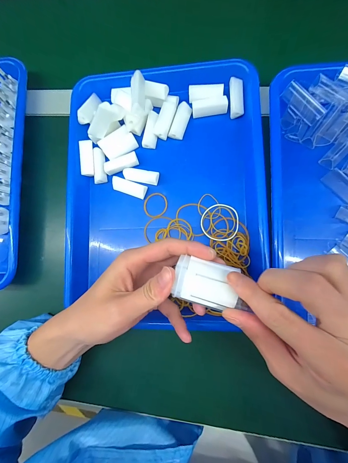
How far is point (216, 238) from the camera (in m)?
0.274
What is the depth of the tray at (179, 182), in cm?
27.5
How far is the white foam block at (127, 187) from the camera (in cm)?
29.0
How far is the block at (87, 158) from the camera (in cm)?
29.5
